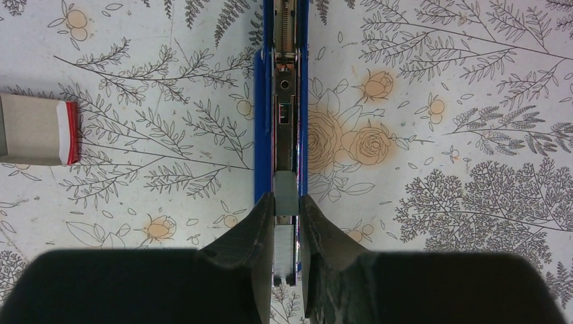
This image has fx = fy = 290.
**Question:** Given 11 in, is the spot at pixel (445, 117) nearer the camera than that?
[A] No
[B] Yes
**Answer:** B

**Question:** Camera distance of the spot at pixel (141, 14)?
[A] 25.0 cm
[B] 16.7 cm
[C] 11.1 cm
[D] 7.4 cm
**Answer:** B

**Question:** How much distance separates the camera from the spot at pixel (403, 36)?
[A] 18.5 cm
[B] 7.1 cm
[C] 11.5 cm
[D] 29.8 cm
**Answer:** A

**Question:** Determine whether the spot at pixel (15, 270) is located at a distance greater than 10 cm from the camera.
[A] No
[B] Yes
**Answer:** B

